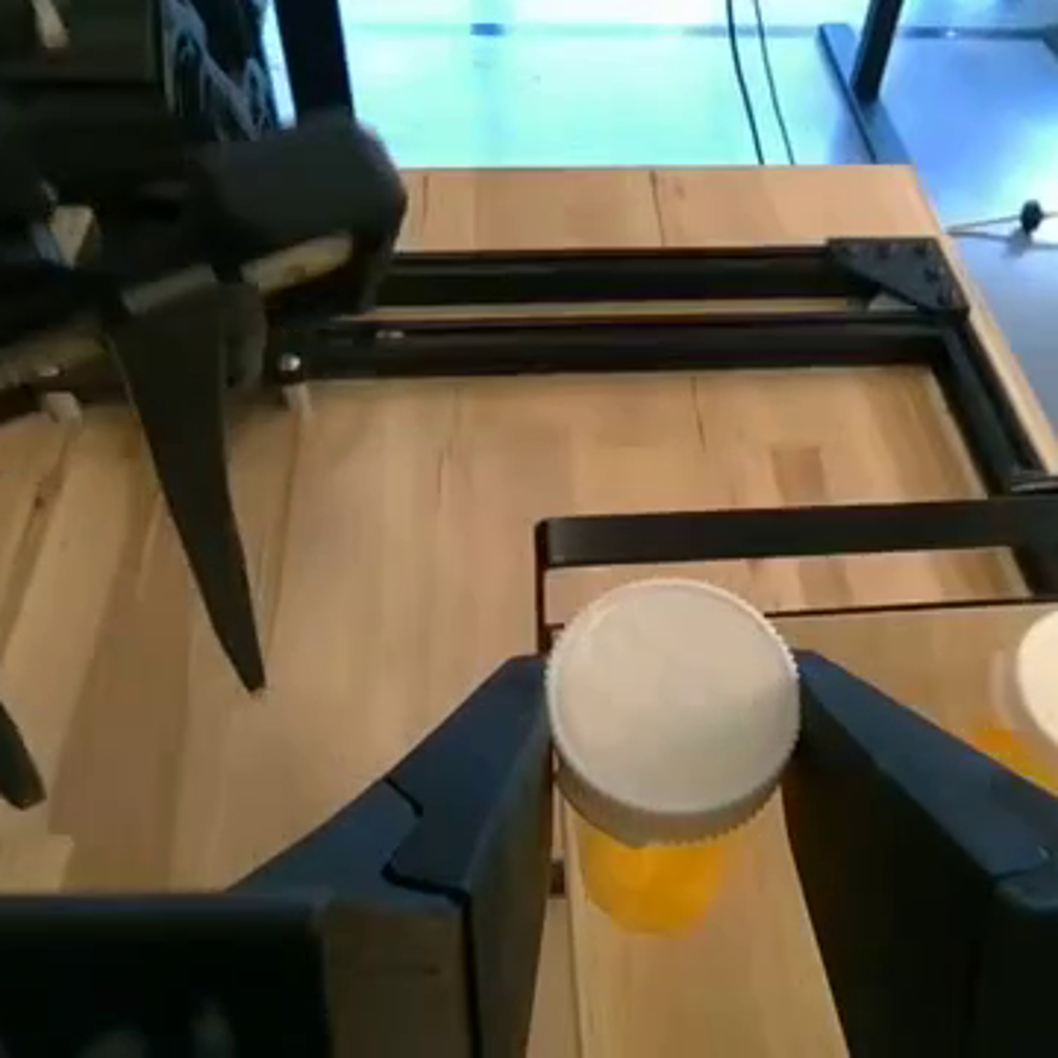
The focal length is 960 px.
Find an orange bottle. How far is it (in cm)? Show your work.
Position in the image: (668, 747)
Edges: (559, 755), (789, 755)
Apparent size = 789 - 559 = 230 px
True size ≈ 2.2 cm
Depth = focal length * true size / apparent size = 960 * 2.2 / 230 = 9.2 cm
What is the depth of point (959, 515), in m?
0.180
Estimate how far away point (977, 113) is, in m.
2.376
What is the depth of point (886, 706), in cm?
9.0
